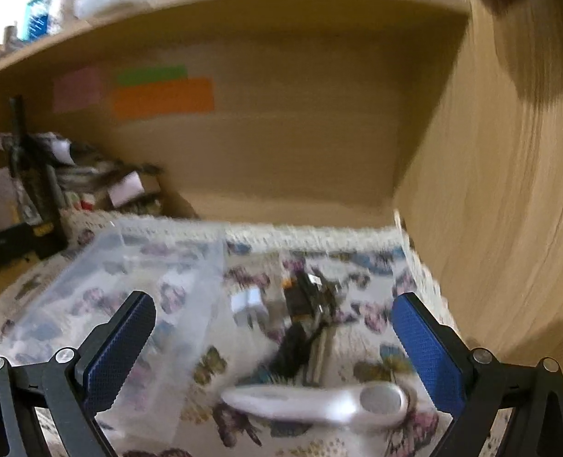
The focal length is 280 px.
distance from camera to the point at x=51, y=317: 254 millimetres
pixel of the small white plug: x=248, y=303
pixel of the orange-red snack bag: can't see any orange-red snack bag
